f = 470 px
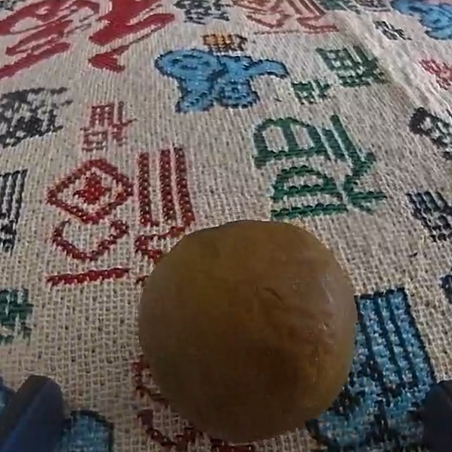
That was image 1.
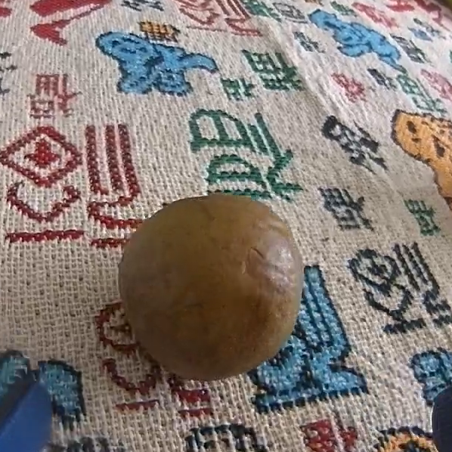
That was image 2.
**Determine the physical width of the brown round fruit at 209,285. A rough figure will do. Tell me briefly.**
45 mm wide.

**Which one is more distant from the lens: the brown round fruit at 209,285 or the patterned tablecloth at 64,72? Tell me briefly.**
The patterned tablecloth, I'd say.

